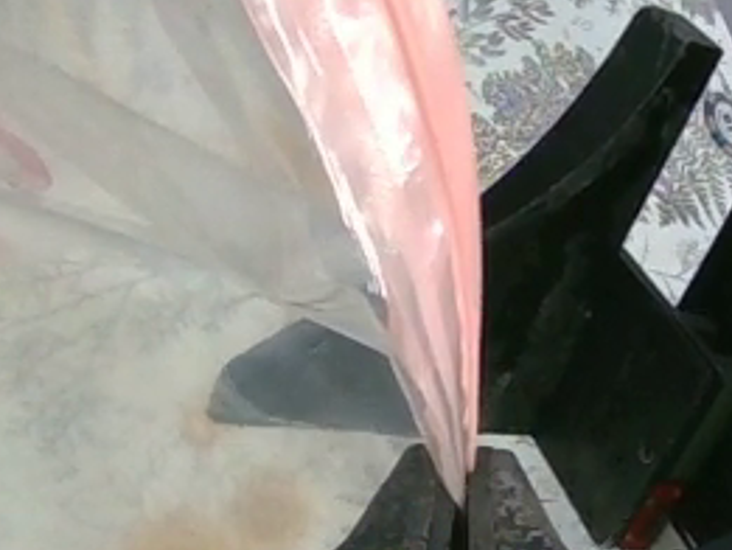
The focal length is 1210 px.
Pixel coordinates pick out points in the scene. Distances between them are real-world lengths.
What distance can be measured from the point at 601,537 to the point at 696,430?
0.03m

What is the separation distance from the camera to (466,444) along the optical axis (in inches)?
4.82

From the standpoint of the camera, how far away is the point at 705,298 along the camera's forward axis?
247 millimetres

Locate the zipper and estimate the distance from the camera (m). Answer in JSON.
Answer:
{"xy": [363, 60], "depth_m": 0.105}

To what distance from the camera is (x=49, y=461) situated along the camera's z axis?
365mm

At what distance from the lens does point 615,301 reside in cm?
25.3

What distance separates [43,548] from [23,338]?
64mm

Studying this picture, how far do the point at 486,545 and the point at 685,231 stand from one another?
1.779ft

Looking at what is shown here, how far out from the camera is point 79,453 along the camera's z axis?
37.2 cm

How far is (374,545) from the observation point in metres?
0.11

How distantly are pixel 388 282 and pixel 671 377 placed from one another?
140mm

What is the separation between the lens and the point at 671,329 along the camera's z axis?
9.32 inches

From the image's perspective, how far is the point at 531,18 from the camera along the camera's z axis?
0.60m

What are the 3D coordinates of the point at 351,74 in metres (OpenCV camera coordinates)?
(-0.001, -0.017, 0.105)

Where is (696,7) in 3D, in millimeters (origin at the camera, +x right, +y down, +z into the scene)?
(199, -160, 714)
